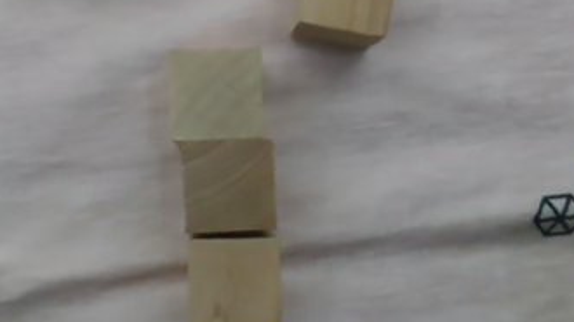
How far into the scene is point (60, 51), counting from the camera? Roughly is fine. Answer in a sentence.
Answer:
The distance between the lens and point (60, 51) is 28 cm.
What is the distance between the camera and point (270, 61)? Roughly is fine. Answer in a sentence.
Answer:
By my estimate, point (270, 61) is 28 cm from the camera.
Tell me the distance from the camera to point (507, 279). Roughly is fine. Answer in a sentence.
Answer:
Along the camera's viewing axis, point (507, 279) is 29 cm out.
